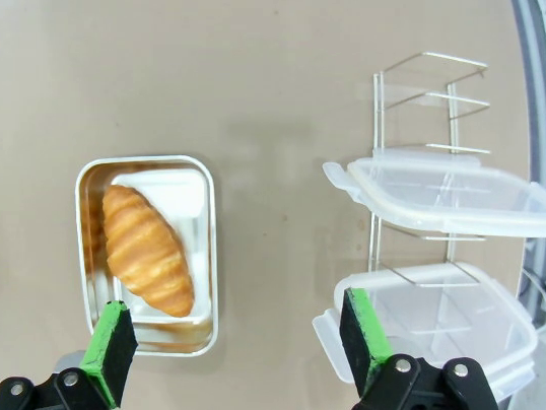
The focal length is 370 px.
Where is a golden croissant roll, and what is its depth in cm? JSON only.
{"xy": [145, 254], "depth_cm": 32.9}
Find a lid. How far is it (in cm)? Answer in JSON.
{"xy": [418, 201], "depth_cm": 21.0}
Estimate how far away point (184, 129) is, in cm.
35.5
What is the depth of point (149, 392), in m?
0.402
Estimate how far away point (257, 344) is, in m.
0.383
